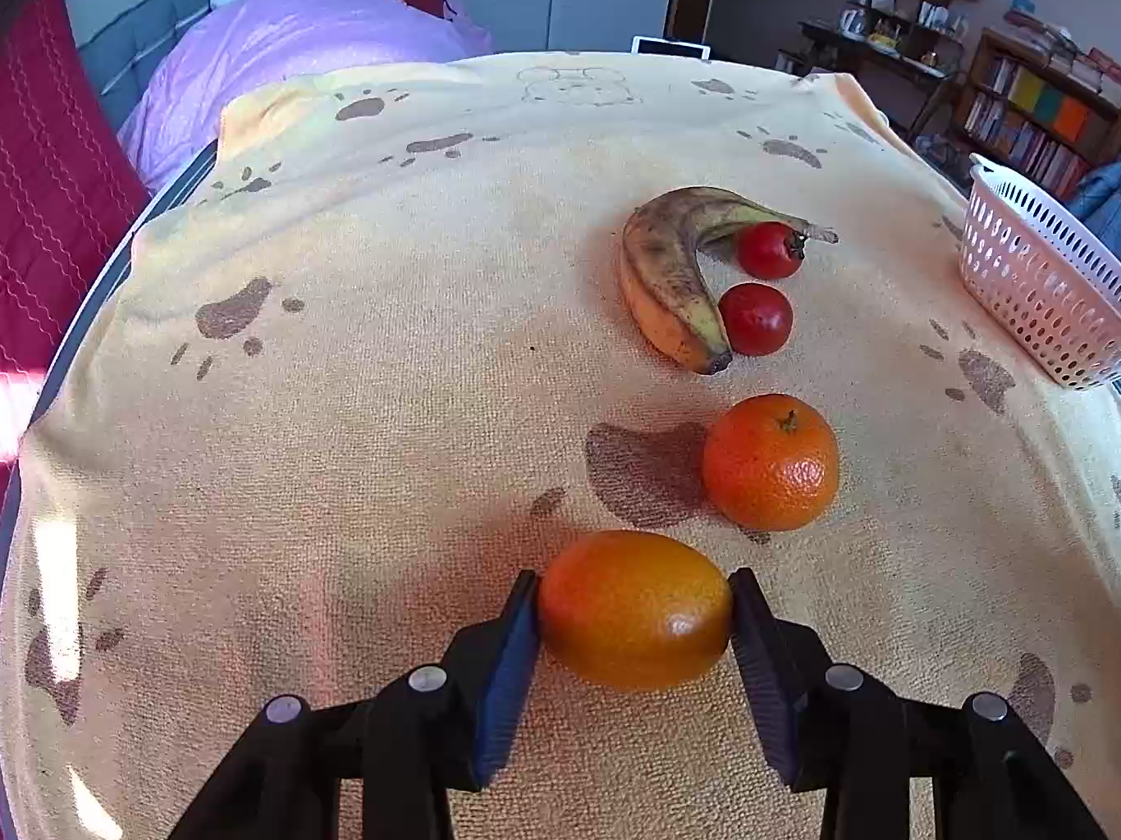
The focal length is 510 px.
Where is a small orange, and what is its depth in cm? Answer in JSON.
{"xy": [770, 454], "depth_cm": 12.9}
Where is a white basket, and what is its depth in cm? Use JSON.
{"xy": [1030, 261], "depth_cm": 19.3}
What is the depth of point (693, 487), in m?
0.155
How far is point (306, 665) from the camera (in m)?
0.105
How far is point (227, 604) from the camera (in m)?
0.107
